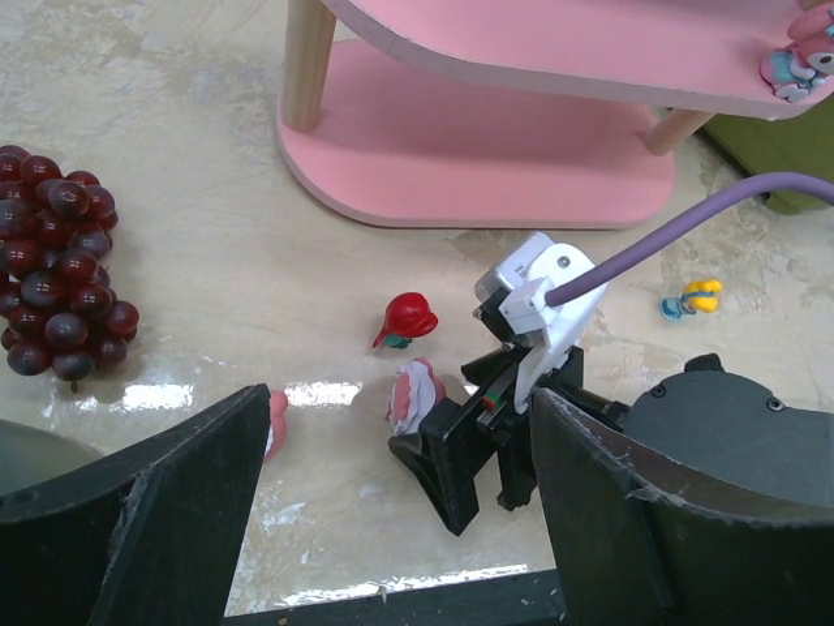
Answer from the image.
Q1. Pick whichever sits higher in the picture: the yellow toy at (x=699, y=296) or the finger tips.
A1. the yellow toy at (x=699, y=296)

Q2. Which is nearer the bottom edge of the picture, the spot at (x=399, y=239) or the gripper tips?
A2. the gripper tips

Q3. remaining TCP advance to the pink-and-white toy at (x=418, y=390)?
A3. 10.2 cm

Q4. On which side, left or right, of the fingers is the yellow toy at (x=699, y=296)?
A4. right

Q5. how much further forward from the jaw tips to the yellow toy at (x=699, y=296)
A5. 23.4 cm

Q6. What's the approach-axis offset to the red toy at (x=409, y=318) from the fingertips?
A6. 15.6 cm

